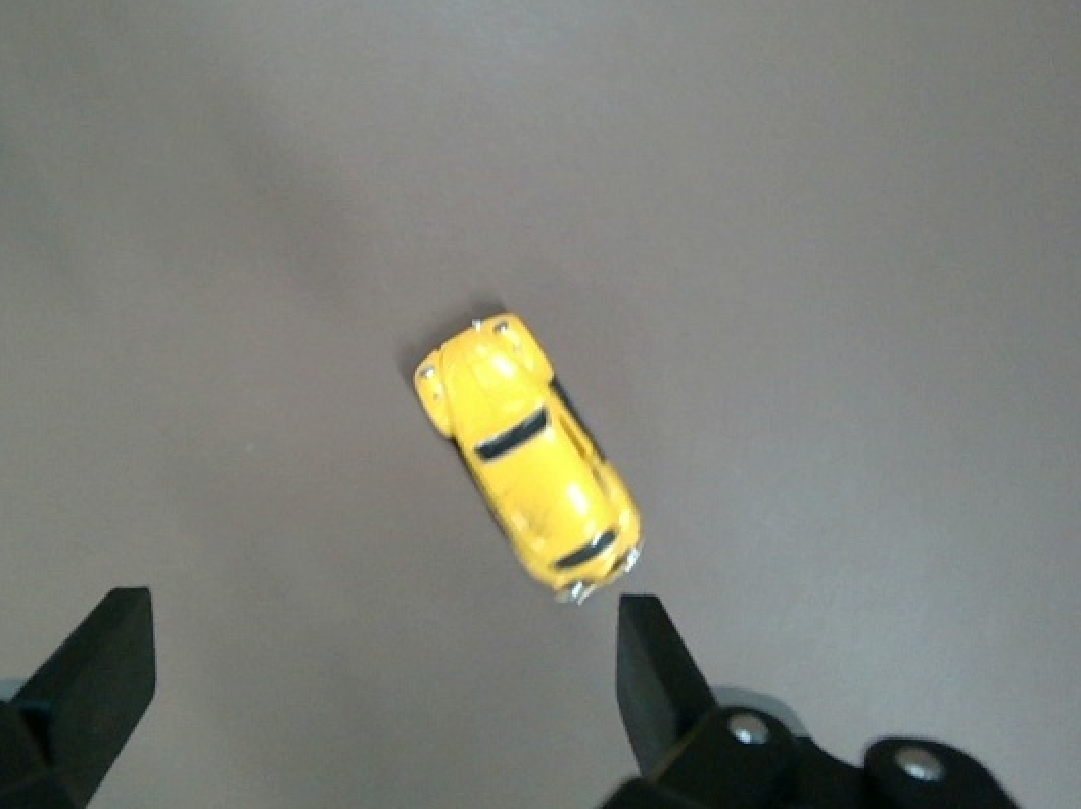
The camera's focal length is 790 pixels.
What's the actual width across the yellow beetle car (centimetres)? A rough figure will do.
4 cm

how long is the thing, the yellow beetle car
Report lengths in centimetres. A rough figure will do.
11 cm

